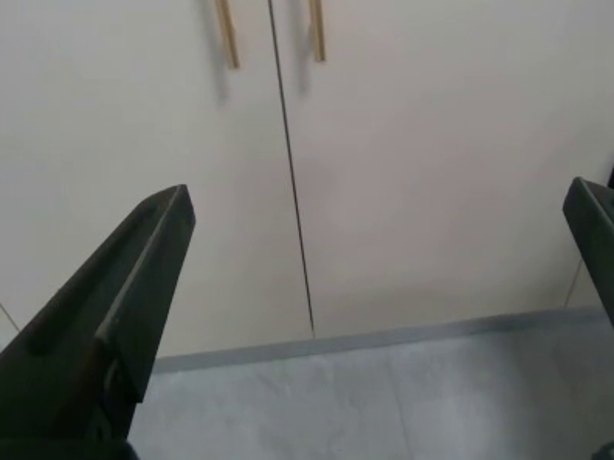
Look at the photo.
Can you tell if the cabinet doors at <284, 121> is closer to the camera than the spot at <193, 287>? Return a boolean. True
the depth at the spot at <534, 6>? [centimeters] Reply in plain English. The camera sees the spot at <534, 6> at a depth of 47.4 cm.
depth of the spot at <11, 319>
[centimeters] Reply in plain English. Looking through the camera, the spot at <11, 319> is about 67.8 cm away.
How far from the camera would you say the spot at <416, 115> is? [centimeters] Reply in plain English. Relative to the camera, the spot at <416, 115> sits at a depth of 54.0 cm.
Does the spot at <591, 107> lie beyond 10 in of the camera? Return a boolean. True
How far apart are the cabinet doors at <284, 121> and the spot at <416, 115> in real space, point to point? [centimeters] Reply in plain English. The spot at <416, 115> lies at a distance from the cabinet doors at <284, 121> of about 14.0 cm.
